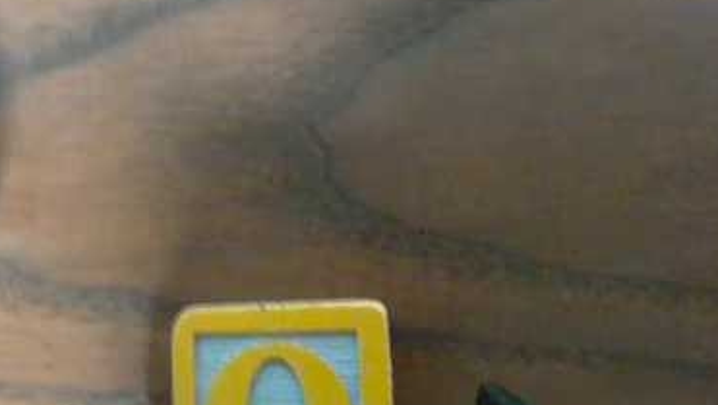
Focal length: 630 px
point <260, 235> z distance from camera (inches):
5
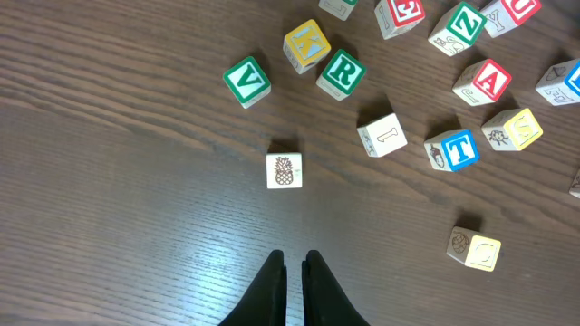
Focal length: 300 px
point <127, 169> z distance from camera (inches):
11
